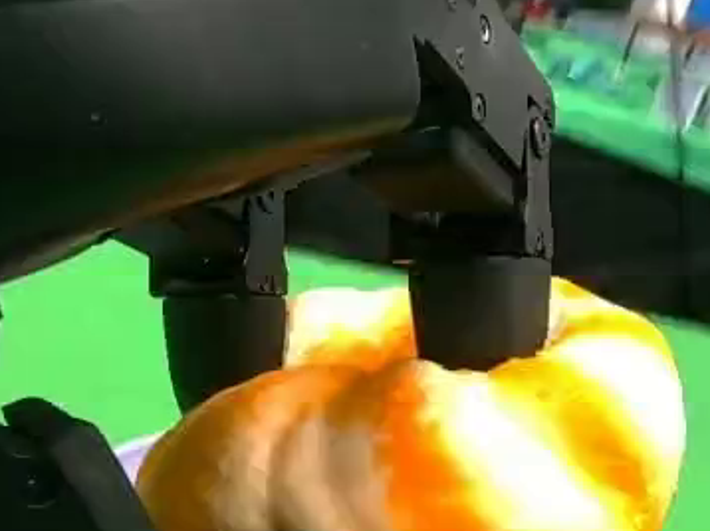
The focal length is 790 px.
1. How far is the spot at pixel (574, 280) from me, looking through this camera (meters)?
0.919
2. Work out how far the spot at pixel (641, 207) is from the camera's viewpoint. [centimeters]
88.2
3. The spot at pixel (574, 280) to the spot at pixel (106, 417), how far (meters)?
0.711
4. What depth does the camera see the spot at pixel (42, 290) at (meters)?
0.392
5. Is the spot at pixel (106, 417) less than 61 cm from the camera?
yes
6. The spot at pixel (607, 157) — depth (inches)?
33.8
